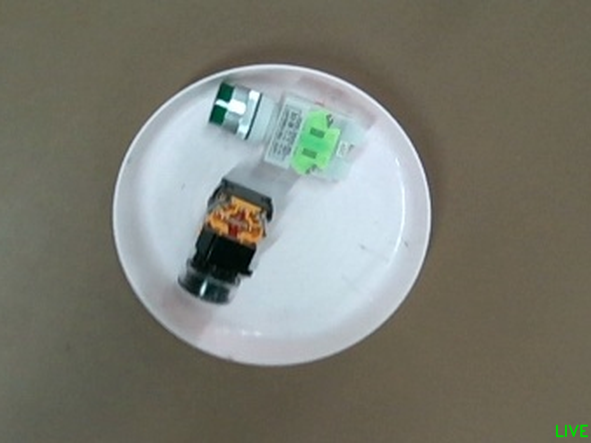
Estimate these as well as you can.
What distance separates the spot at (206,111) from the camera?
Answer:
about 39.0cm
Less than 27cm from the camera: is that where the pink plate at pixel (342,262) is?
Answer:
no
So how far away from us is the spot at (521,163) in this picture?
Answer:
about 41.4cm
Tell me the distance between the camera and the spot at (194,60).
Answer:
about 38.6cm
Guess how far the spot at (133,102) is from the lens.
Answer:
about 39.2cm
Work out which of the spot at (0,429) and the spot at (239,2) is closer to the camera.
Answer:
the spot at (239,2)
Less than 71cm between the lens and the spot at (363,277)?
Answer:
yes
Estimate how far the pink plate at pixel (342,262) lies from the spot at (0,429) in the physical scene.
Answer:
about 25.5cm
